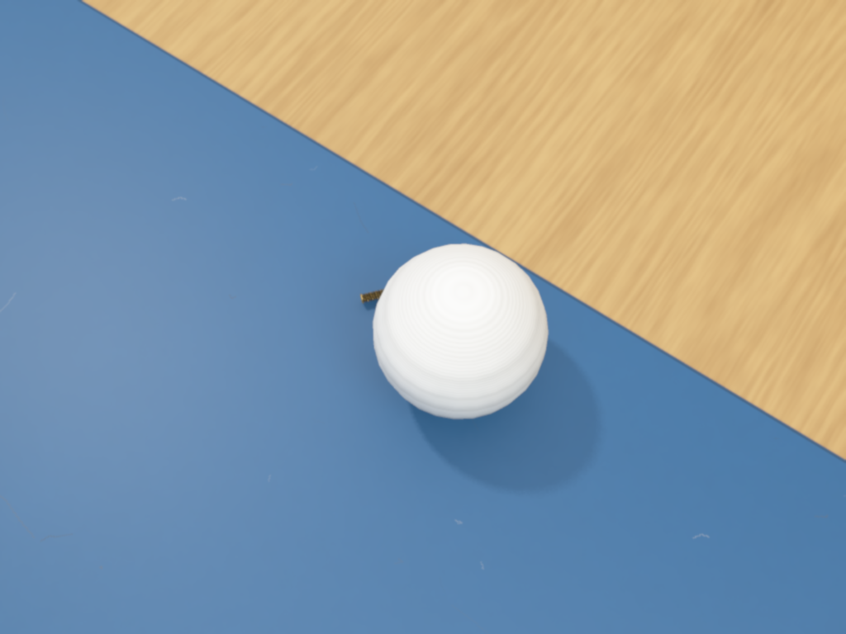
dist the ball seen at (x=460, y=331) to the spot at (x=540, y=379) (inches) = 1.9
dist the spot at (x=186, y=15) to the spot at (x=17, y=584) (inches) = 50.3
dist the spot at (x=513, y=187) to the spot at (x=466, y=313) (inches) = 42.1
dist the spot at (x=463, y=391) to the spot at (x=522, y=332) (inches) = 0.8
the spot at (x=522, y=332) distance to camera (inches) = 9.3
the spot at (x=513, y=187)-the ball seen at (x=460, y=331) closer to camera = ball seen at (x=460, y=331)
